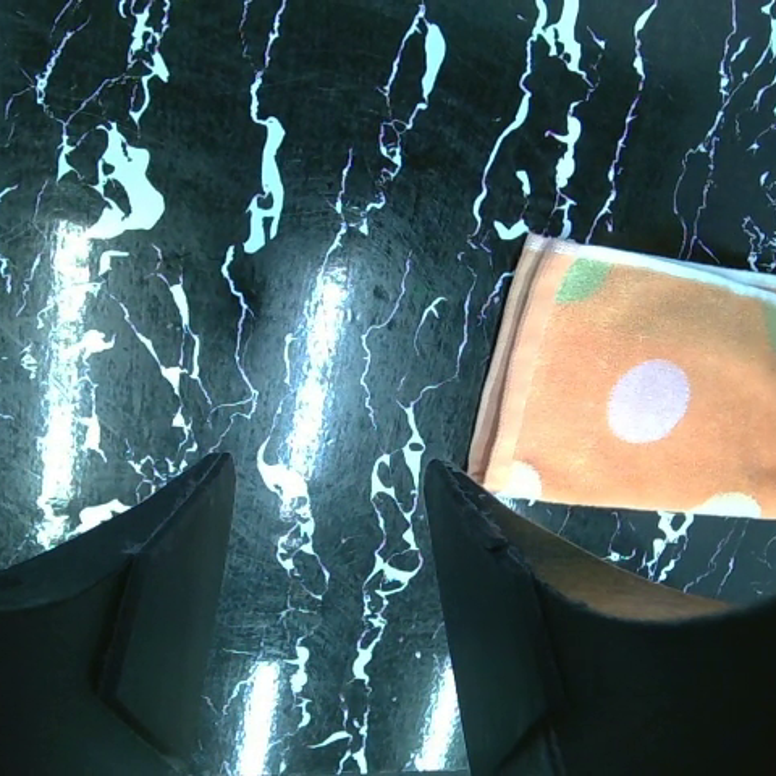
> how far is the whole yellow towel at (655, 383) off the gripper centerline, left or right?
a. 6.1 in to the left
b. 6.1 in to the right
b
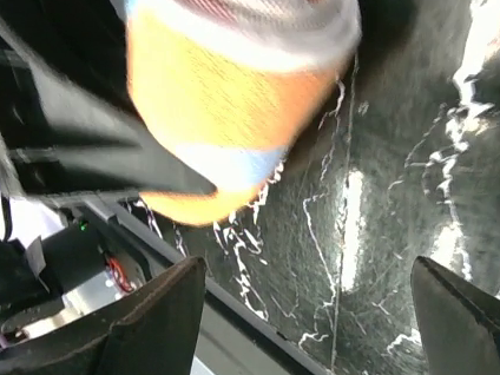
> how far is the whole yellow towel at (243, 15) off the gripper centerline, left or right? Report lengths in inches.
0.6 in to the left.
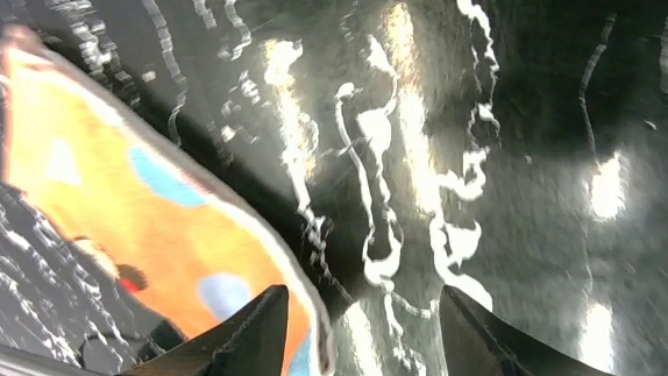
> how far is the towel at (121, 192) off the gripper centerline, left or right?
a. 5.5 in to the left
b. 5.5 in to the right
a
